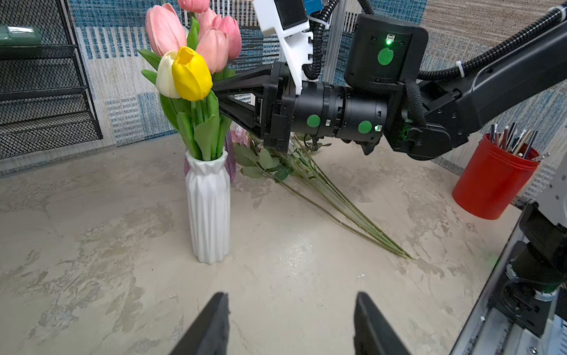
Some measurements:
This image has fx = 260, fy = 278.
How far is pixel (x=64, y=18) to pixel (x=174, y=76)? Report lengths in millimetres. 439
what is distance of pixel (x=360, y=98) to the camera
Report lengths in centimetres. 28.0
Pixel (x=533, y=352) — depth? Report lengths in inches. 14.9
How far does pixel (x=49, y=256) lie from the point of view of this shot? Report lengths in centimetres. 42.1
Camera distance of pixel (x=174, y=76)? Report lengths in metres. 0.224
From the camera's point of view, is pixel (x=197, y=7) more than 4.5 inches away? Yes
